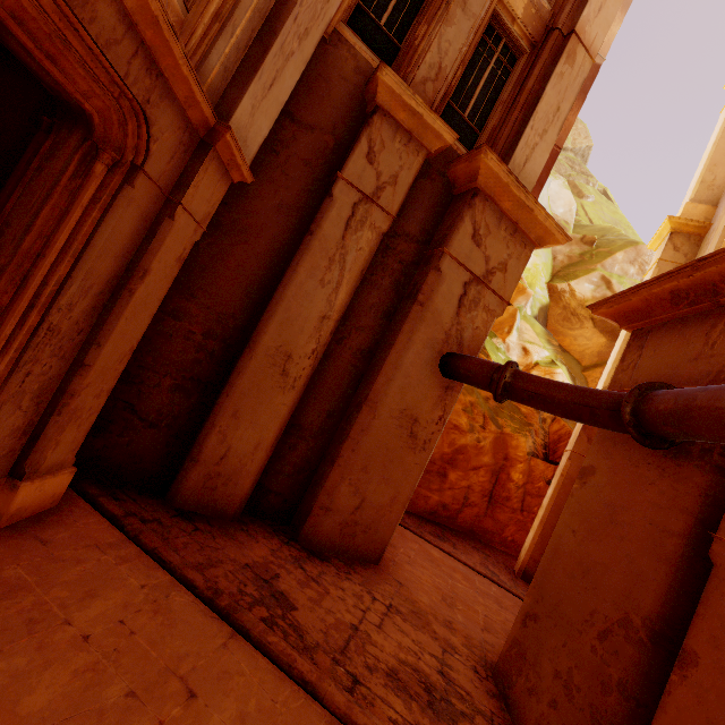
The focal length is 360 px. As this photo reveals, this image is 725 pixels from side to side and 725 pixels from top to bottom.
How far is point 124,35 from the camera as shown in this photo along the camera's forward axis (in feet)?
8.68

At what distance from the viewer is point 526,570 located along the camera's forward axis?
1080 centimetres

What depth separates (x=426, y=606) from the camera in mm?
6266

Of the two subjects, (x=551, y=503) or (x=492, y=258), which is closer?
(x=492, y=258)

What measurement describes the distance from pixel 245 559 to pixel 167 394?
2665 millimetres

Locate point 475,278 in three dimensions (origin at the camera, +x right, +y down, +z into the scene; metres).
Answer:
(2.17, -1.63, 6.98)

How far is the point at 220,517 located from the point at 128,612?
7.88ft

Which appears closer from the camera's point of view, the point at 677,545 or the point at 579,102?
the point at 677,545

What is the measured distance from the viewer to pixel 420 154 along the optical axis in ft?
21.0

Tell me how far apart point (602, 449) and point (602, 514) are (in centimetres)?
100

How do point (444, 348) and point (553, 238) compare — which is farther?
point (553, 238)

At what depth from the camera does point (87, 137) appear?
310 cm

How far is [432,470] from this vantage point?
40.2 feet

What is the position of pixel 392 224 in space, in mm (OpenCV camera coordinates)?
(561, -2570, 6770)

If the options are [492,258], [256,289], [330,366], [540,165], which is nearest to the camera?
[256,289]

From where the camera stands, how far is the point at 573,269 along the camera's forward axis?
68.0 ft

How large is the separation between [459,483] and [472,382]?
298 inches

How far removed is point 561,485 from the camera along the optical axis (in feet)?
36.2

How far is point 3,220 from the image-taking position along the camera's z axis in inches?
118

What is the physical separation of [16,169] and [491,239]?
675 centimetres

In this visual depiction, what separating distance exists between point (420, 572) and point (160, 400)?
611 centimetres

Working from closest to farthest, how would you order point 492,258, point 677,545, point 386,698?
1. point 677,545
2. point 386,698
3. point 492,258

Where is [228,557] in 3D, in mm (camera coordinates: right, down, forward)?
(-1805, 2628, 4875)
